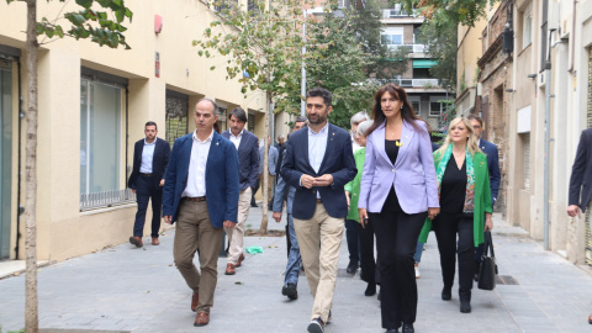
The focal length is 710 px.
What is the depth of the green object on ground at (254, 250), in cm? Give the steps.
Edge pixels: (244, 250), (263, 250)
Physical size ≈ 29.3 cm
Size in pixels = 263 − 244 = 19 px
Depth = focal length × physical size ÷ size in pixels = 710 × 29.3 ÷ 19 = 1094.9 cm
